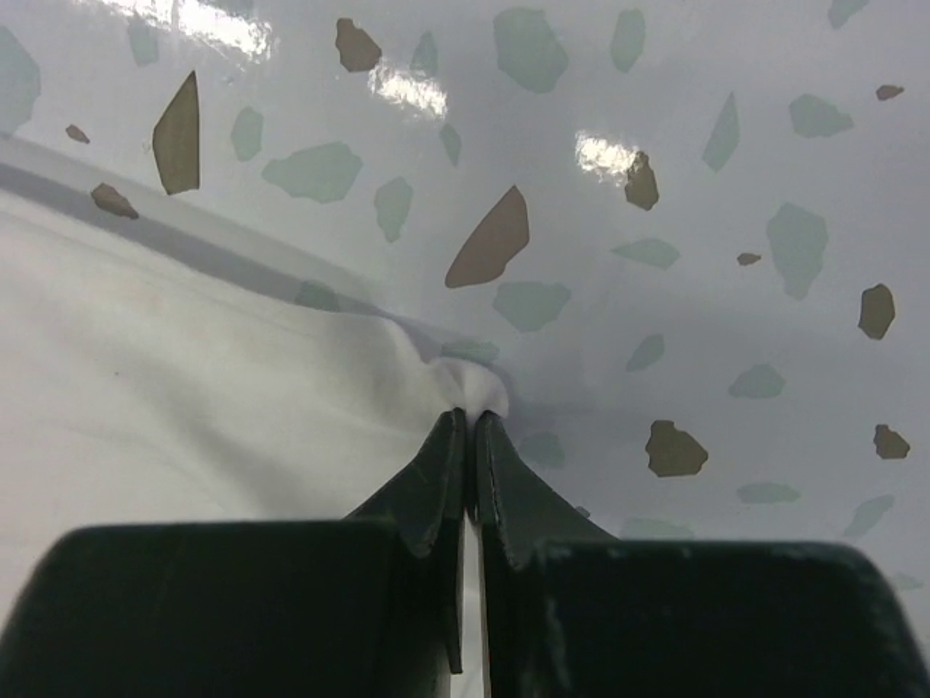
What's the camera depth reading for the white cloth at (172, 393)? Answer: roughly 14.8 centimetres
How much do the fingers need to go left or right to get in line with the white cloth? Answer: left 7.8 centimetres
